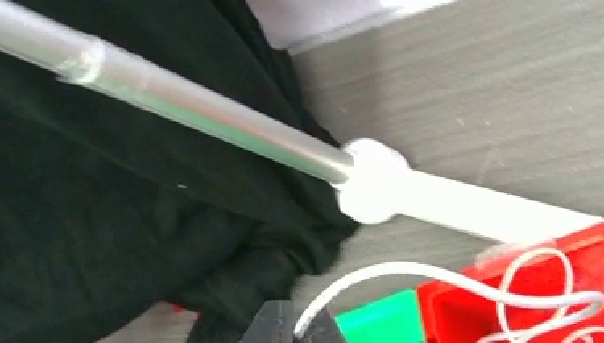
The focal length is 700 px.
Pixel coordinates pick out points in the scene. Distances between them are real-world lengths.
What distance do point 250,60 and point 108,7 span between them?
9.5cm

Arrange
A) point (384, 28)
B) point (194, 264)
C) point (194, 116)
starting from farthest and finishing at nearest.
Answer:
point (384, 28) → point (194, 264) → point (194, 116)

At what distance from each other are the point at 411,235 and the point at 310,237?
7.5cm

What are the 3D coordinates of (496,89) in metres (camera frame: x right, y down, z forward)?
(0.139, -0.058, 0.505)

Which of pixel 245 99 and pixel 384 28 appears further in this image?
pixel 384 28

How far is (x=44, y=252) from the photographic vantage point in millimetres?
463

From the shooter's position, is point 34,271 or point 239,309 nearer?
point 34,271

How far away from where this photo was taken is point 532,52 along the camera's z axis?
498 millimetres

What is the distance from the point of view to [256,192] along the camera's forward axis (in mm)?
472

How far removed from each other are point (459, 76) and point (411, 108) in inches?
1.72

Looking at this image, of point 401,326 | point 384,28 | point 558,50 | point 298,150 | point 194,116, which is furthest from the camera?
point 384,28

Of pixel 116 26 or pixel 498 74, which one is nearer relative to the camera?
pixel 116 26

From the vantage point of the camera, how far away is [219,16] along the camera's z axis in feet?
1.39

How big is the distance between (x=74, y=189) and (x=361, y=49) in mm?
268

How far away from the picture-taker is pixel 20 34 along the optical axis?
30.3cm

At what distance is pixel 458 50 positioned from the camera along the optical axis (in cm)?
53.8

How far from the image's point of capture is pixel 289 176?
0.48 metres

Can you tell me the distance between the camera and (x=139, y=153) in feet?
1.41

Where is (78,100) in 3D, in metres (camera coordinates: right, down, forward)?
(-0.123, -0.038, 0.389)

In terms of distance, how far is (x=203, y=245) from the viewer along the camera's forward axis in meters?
0.52

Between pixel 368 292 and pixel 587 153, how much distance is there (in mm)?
178

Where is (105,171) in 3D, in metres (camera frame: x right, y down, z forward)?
(-0.133, 0.001, 0.473)

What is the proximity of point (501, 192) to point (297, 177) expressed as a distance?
139 mm
